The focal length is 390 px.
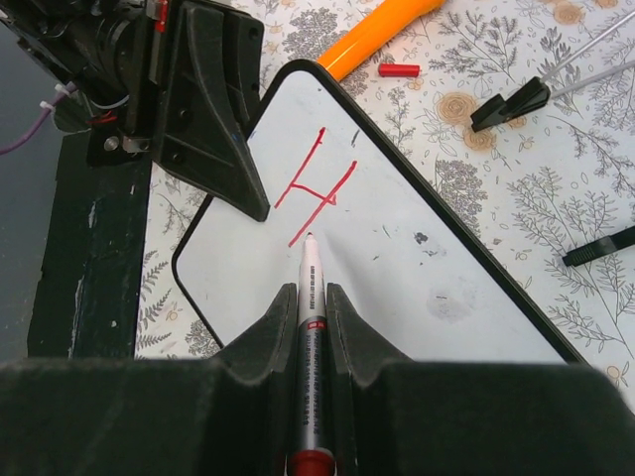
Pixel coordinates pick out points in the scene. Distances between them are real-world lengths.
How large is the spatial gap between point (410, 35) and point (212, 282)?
34.9cm

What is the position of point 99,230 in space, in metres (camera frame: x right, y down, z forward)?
(-0.239, -0.013, 0.424)

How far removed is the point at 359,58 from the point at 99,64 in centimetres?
25.3

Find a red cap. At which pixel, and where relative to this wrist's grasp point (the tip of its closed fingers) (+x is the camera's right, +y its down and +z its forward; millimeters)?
(400,69), offset (88, -201, 260)

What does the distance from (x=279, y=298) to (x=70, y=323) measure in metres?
0.364

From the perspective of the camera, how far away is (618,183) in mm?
334

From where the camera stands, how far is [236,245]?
264 mm

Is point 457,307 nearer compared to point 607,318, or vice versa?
point 457,307

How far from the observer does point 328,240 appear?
220 millimetres

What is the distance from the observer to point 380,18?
1.333ft

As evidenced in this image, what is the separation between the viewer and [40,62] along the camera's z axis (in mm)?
375

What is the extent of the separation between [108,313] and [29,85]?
14.67 inches

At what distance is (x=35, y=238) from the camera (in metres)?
0.437

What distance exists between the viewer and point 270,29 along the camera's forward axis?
1.570 ft

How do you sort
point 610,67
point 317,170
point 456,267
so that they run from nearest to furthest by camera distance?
1. point 456,267
2. point 317,170
3. point 610,67

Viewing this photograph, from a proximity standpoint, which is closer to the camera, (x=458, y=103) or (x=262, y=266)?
(x=262, y=266)

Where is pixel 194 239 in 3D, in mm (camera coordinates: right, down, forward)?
(-92, -2, 291)

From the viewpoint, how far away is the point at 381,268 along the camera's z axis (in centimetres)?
20.6
